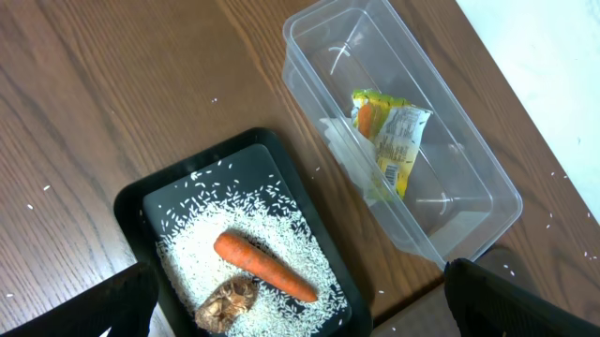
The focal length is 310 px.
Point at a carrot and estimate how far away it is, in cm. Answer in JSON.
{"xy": [234, 248], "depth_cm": 33.2}
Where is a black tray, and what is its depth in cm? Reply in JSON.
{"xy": [141, 232], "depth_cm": 33.5}
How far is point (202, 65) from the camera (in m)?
0.388
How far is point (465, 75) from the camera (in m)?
0.477
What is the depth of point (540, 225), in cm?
46.2
